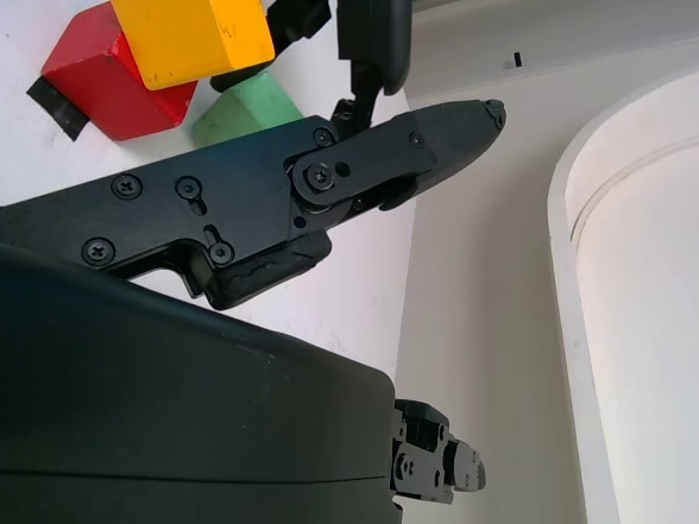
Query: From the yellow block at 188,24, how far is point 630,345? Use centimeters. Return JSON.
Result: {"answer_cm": 65.4}
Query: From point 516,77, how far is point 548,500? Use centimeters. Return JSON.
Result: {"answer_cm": 87.0}
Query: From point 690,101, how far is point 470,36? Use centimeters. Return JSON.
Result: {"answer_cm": 62.7}
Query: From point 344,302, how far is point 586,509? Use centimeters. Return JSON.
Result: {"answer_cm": 32.7}
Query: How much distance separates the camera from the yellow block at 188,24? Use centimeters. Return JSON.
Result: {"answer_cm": 20.5}
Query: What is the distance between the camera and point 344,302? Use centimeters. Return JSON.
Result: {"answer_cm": 57.7}
